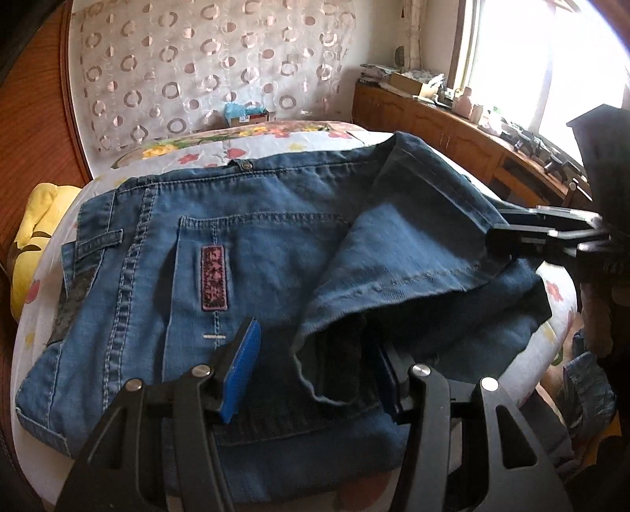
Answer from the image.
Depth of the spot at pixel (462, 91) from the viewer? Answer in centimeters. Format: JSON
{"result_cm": 114.0}
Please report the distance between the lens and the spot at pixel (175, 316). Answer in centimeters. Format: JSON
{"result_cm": 11.8}
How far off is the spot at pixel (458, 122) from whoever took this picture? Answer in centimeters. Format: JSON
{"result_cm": 107.5}
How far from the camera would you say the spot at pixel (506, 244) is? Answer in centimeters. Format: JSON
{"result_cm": 11.8}
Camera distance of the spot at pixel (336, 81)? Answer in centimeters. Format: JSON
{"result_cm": 169.1}
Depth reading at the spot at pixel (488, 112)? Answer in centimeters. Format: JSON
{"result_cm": 107.0}
